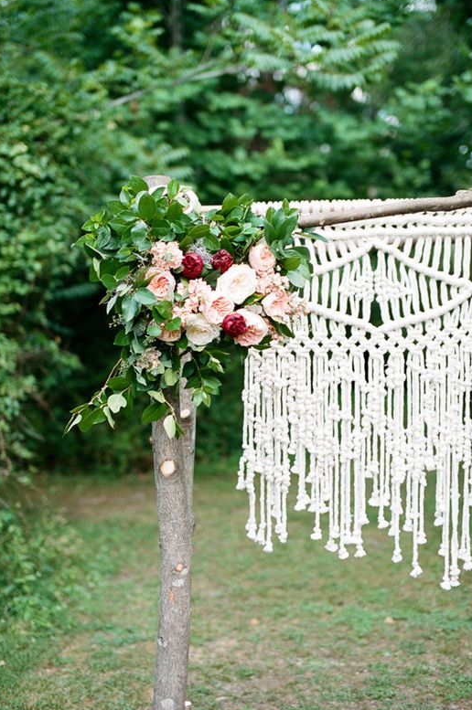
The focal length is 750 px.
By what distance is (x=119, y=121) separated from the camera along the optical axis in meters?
4.83

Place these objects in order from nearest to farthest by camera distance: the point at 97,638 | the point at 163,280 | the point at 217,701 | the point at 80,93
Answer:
the point at 163,280 < the point at 217,701 < the point at 97,638 < the point at 80,93

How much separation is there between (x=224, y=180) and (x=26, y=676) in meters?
4.16

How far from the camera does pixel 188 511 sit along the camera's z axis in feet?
7.05

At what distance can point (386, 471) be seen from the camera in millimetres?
2102

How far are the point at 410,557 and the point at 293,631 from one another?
1.13 meters

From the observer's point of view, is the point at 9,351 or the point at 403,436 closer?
the point at 403,436

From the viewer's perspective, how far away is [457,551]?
206 centimetres

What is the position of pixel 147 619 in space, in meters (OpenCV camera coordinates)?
(-0.41, 1.23, 3.48)

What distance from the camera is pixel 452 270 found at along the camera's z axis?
4.21 meters

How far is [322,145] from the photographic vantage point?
6341 mm

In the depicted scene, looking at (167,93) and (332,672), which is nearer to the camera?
(332,672)

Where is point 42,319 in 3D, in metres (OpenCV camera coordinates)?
(-1.11, -0.20, 4.28)

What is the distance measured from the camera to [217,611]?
11.7ft

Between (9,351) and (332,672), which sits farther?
(9,351)

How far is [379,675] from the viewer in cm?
284

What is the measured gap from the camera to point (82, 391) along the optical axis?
653cm

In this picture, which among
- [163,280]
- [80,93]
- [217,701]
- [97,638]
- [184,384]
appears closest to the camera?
[163,280]

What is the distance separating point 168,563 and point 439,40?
18.2ft

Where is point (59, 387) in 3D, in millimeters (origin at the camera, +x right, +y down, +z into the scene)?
(-1482, 277, 6293)

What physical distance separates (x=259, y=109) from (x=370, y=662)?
14.4ft

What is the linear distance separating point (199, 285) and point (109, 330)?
4751 mm

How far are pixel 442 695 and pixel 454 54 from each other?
4.68 m
